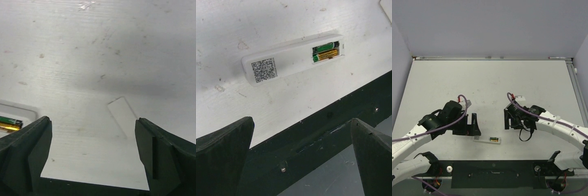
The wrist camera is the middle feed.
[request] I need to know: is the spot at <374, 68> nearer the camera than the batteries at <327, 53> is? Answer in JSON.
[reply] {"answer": false}
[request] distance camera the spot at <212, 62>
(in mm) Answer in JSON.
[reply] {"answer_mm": 212}
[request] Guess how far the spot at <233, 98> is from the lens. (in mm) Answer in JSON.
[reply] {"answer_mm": 239}
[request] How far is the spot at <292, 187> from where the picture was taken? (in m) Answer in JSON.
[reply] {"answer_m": 0.358}
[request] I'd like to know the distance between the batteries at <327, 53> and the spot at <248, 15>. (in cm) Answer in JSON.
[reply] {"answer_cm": 11.5}
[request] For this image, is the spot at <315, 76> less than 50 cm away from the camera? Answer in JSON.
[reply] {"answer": true}
